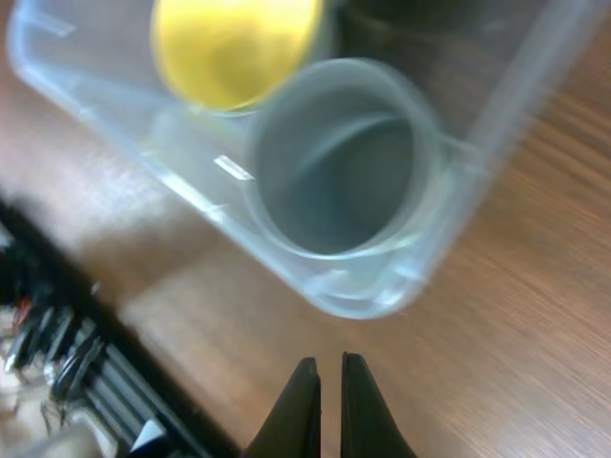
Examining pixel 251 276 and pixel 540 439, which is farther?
pixel 251 276

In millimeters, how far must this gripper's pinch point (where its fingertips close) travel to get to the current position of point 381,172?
203

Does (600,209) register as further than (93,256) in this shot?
No

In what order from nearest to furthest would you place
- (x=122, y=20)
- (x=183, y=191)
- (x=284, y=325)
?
(x=284, y=325) < (x=183, y=191) < (x=122, y=20)

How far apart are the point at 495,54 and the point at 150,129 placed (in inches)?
11.52

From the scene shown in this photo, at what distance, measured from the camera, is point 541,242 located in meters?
0.24

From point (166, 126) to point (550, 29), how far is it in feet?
1.00

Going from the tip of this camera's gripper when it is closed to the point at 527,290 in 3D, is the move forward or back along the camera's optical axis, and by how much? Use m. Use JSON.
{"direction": "forward", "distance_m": 0.153}

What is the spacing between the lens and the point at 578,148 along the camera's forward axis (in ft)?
0.77

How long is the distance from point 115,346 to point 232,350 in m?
0.12

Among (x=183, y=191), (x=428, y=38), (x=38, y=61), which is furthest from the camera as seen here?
(x=38, y=61)

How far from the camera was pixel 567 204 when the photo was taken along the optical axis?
9.38 inches

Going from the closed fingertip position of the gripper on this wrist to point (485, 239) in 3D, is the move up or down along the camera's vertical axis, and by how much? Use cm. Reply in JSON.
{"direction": "up", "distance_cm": 2.8}

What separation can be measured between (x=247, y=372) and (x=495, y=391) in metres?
0.19

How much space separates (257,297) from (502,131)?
21.5cm

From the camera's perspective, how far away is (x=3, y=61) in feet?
1.61

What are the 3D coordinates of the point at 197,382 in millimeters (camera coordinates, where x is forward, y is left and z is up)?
(363, 93, -134)

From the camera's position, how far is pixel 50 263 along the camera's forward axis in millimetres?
428

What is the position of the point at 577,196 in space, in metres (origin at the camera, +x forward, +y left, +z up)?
(0.236, -0.160, 0.019)

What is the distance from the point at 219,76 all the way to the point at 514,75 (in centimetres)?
20.0

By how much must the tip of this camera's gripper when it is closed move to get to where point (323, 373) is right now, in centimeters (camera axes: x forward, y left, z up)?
(21.5, -1.1, -7.4)

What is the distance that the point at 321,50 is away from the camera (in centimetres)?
28.0

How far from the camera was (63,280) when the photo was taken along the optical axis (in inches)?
16.50

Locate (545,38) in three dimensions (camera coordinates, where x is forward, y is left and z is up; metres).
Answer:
(0.243, -0.146, 0.115)

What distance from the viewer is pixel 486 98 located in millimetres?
258

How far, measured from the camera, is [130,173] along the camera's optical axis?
1.307 feet
